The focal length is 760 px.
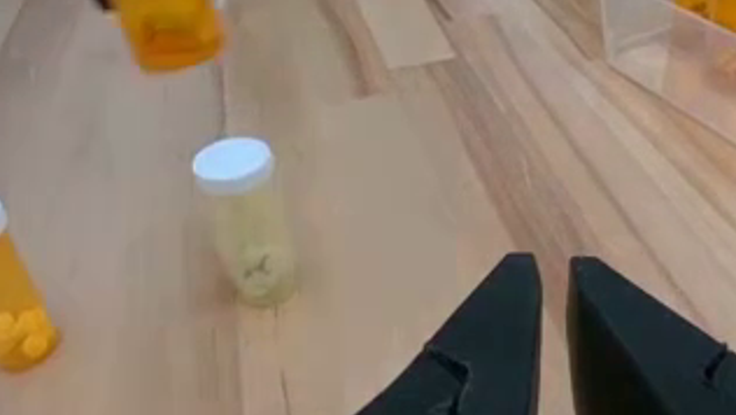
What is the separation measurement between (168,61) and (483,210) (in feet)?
0.492

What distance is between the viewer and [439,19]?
498 mm

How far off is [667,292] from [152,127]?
0.933 feet

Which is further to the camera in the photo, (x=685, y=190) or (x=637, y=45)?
(x=637, y=45)

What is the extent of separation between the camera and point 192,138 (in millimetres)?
415

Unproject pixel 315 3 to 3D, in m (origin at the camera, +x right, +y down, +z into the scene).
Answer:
(-0.036, -0.146, 0.541)

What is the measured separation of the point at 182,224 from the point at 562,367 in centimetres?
18.4

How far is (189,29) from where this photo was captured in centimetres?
32.8

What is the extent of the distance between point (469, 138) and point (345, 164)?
6.4cm

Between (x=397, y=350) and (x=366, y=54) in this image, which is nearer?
(x=397, y=350)

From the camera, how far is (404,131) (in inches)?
15.49

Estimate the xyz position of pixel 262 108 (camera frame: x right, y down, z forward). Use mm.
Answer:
(-57, -56, 431)

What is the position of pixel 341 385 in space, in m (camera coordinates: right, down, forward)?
(-0.008, 0.062, 0.272)

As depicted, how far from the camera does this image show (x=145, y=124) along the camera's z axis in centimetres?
43.2

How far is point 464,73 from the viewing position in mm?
436

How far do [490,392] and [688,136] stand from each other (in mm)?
333

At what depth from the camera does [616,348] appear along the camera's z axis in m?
0.079

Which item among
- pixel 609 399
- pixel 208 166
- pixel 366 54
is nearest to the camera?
pixel 609 399

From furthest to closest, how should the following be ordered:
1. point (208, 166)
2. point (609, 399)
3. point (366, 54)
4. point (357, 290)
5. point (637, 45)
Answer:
point (366, 54), point (637, 45), point (357, 290), point (208, 166), point (609, 399)

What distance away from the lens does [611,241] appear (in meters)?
0.309

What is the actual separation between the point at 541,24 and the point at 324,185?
203mm

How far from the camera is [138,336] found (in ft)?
1.002

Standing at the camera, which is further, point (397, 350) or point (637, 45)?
point (637, 45)
